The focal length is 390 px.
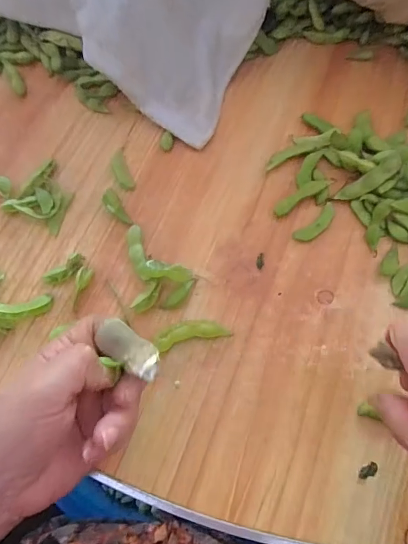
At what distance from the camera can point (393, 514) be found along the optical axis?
0.822ft

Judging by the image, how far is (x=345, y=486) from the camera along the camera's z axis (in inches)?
10.08

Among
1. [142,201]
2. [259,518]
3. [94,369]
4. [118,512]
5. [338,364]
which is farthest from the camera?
[118,512]

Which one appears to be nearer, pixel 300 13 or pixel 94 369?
pixel 94 369

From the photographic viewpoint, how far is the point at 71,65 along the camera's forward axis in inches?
15.06

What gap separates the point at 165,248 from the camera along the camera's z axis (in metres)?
0.317

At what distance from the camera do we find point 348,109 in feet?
1.200

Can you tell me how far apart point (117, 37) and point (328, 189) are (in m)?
0.216

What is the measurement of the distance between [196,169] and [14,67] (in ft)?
0.708

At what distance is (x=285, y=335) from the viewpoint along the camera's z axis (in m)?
0.293

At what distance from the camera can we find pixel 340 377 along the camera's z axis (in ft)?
0.925

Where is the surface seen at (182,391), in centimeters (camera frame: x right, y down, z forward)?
(-1.5, 8.6, 28.1)

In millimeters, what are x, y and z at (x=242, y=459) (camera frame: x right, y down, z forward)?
(26, 127, 264)

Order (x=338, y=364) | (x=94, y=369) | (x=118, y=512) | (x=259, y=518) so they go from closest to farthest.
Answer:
(x=94, y=369) < (x=259, y=518) < (x=338, y=364) < (x=118, y=512)

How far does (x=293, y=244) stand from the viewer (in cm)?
31.9

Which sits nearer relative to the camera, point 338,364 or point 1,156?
point 338,364

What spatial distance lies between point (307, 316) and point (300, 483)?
0.377 ft

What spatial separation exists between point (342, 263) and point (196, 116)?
187 millimetres

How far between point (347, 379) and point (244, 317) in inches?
3.38

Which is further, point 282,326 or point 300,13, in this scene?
point 300,13

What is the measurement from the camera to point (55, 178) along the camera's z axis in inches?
13.52

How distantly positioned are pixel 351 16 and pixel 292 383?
363 millimetres

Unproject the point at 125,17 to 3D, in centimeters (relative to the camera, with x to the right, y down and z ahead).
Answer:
(-6.4, -20.7, 31.7)
